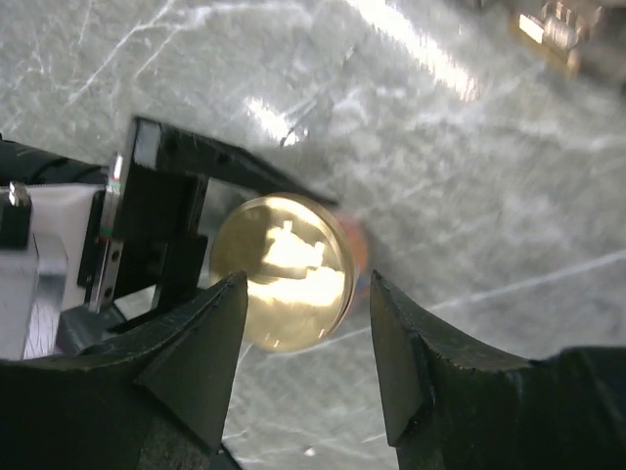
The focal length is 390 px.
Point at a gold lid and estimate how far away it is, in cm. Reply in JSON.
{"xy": [290, 247], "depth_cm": 19.9}
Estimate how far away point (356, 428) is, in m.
0.281
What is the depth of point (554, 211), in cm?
20.7
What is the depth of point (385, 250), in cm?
25.0
